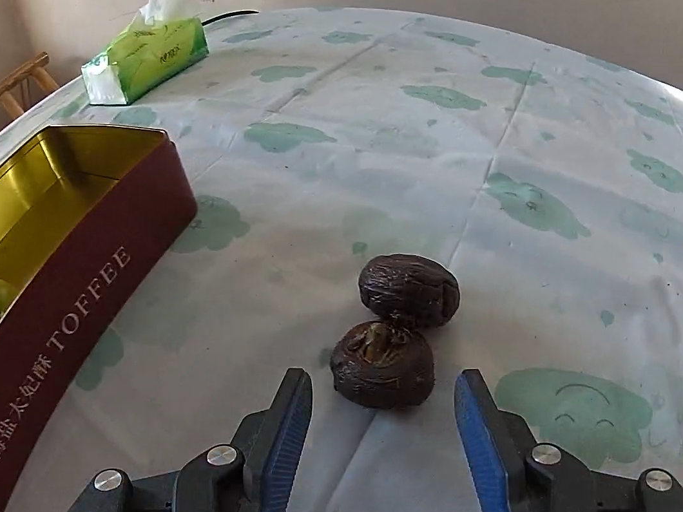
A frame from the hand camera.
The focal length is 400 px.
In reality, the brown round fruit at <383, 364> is 4 centimeters wide.
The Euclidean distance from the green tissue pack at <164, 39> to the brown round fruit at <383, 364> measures 43 centimeters.
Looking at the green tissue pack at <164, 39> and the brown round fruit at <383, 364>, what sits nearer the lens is the brown round fruit.
